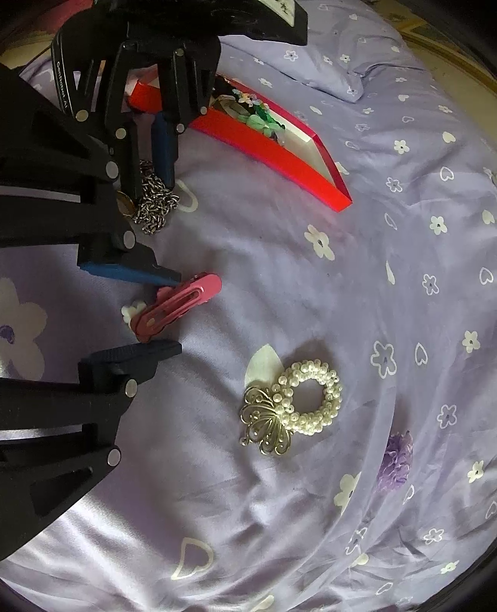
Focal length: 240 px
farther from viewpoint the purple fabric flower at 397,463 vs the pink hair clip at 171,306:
the purple fabric flower
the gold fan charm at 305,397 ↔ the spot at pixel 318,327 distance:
5.8 centimeters
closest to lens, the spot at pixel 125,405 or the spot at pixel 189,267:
the spot at pixel 125,405
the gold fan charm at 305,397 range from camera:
15.6 centimeters
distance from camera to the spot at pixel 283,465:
13.1 centimeters
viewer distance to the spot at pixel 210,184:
16.7 centimeters
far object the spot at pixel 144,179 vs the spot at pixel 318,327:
the spot at pixel 318,327
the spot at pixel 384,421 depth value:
19.2 centimeters
